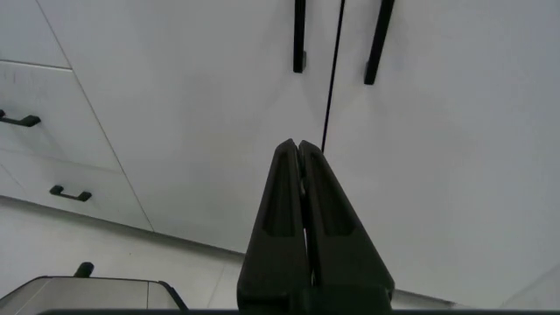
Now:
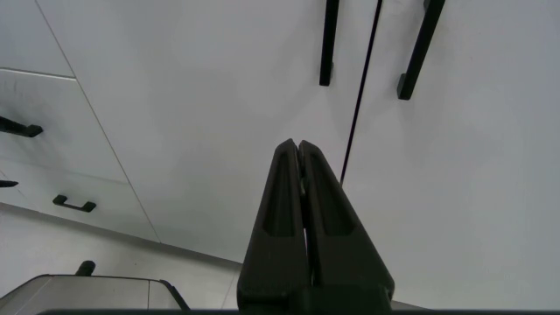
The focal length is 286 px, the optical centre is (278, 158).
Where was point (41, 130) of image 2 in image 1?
[39, 120]
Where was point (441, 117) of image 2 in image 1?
[405, 101]
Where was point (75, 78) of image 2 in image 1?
[72, 69]
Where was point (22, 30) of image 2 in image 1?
[21, 23]
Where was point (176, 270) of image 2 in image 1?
[170, 261]
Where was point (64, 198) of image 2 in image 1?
[60, 188]
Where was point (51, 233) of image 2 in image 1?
[48, 224]
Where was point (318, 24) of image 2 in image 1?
[291, 16]
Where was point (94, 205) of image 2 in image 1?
[89, 194]
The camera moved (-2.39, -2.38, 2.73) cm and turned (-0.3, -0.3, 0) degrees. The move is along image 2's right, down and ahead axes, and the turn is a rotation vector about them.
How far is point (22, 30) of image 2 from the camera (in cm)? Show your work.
Same point in image 1: (21, 23)
Lens distortion: small
With the camera's turn undone = (21, 23) rotated by (0.3, 0.3, 0) degrees = (23, 22)
Shift in y = 22 - 30 = -8 px, too small to triangulate
Estimated depth: about 36.4 cm
